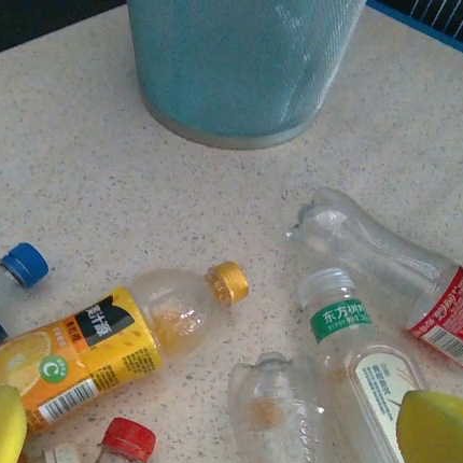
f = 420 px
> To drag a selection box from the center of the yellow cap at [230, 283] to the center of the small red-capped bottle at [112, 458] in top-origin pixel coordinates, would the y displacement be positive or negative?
Positive
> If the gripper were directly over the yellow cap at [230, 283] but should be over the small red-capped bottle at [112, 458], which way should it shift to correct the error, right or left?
Left
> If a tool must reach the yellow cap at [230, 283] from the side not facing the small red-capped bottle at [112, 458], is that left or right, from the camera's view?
Right
